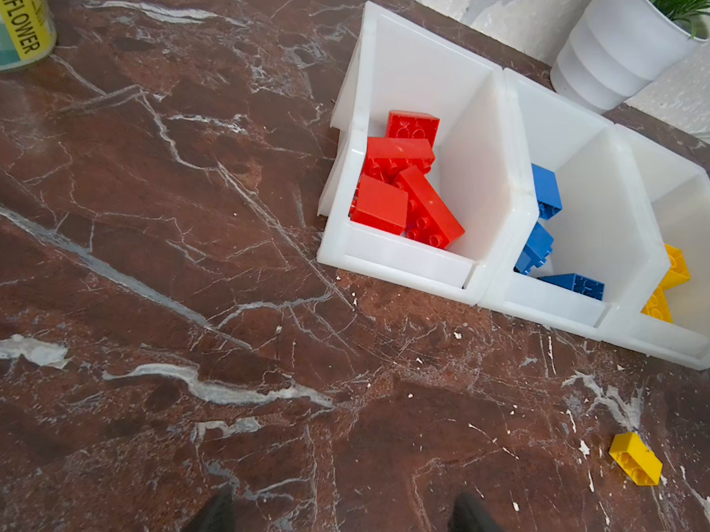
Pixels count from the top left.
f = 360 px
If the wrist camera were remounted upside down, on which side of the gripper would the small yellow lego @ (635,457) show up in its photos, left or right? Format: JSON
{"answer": "left"}

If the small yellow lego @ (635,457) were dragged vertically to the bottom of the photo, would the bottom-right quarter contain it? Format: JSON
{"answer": "yes"}

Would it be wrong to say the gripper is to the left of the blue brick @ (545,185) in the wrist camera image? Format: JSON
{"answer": "no"}

